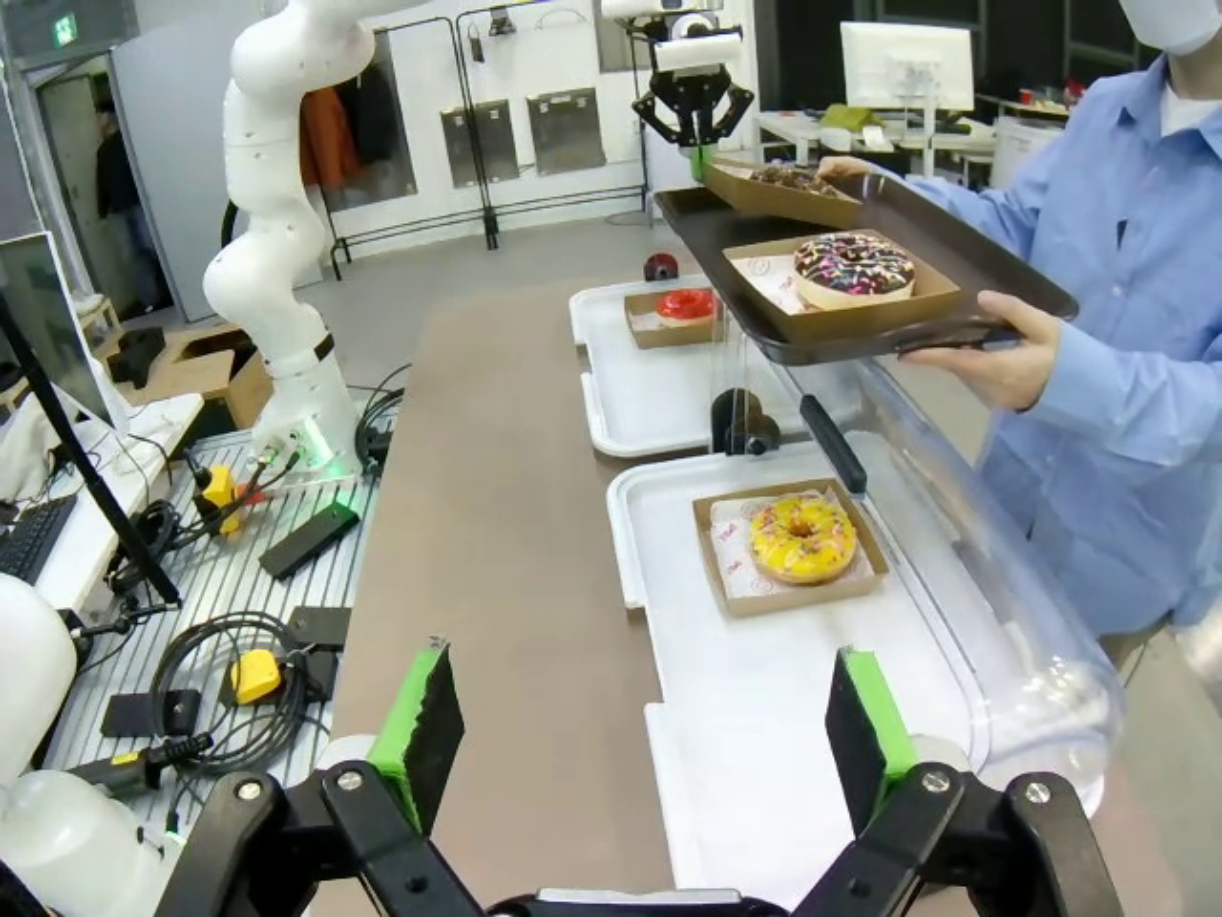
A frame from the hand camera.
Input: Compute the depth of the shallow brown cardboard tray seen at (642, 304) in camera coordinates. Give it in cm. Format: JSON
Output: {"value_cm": 102.9}
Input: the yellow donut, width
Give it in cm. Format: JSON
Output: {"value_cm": 9.2}
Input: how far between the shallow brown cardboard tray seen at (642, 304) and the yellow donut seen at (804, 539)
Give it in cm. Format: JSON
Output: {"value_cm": 56.2}
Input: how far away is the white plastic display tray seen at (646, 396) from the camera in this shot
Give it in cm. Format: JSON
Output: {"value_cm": 83.9}
